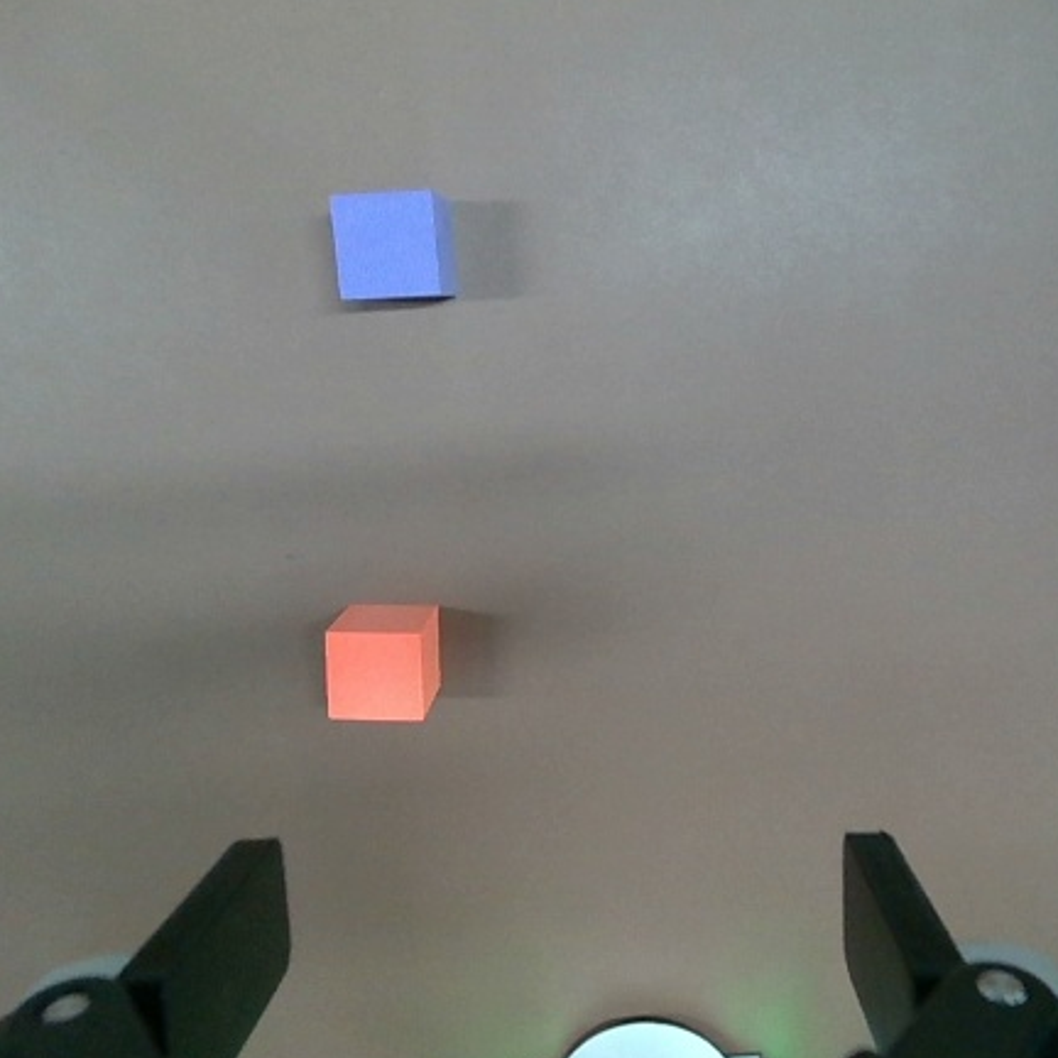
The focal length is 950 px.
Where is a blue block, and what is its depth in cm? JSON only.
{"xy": [390, 233], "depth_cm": 54.5}
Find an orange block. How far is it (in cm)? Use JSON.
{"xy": [385, 674], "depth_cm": 60.2}
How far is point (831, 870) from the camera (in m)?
0.71
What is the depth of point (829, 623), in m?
0.66
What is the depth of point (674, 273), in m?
0.61
